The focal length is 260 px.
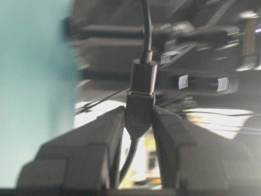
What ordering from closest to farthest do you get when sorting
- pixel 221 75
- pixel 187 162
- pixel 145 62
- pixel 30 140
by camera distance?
pixel 187 162
pixel 145 62
pixel 30 140
pixel 221 75

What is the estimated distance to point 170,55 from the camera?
45.1cm

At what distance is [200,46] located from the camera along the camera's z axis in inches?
17.42

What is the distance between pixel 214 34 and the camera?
1.397 ft

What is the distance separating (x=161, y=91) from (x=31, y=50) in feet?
0.658

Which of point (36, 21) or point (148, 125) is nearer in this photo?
point (148, 125)

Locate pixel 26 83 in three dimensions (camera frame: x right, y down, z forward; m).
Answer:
(-0.117, -0.016, 0.305)

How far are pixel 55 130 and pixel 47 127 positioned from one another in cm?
2.1

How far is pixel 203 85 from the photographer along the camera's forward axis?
0.393m

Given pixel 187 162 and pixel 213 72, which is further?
pixel 213 72

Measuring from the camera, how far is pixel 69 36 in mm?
398

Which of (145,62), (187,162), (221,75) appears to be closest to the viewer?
(187,162)

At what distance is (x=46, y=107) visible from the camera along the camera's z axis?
34.6 centimetres

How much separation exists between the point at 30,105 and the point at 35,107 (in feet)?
0.041

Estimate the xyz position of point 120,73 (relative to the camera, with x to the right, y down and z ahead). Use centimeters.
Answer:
(-0.8, -3.7, 41.3)

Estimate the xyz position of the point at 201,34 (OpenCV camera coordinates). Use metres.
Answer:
(0.127, -0.104, 0.437)

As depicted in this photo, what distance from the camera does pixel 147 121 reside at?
15.8cm

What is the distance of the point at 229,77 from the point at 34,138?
29.0 centimetres

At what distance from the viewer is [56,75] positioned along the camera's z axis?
367 millimetres

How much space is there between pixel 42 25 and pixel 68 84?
3.87 inches

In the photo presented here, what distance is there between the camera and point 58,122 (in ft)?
1.242

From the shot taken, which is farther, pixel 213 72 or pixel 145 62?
pixel 213 72

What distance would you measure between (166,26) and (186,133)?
1.223 ft
